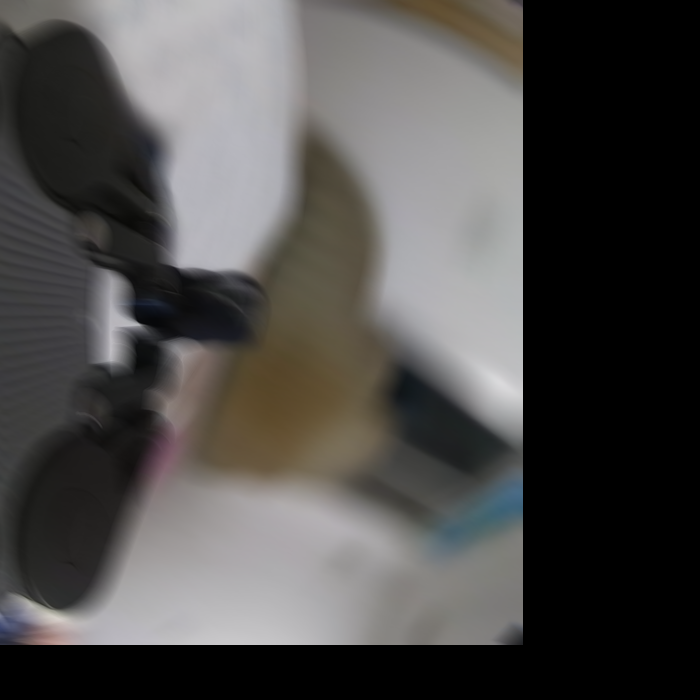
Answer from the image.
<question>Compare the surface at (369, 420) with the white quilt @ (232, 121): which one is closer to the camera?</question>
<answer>The white quilt @ (232, 121)</answer>
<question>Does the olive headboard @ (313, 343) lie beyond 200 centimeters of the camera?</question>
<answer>No</answer>
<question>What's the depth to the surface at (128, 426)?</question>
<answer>7.8 centimeters</answer>
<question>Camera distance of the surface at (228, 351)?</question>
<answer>117.2 centimeters</answer>
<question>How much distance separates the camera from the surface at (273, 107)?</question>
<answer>34.1 centimeters</answer>
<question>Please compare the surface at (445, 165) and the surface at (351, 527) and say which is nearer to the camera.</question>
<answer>The surface at (445, 165)</answer>
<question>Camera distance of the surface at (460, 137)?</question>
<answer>50.9 centimeters</answer>
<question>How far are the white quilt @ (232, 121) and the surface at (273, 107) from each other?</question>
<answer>8.7 centimeters</answer>
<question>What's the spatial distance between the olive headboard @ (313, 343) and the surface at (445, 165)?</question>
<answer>67.4 centimeters</answer>
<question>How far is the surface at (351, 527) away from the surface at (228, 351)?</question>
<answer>150.5 centimeters</answer>
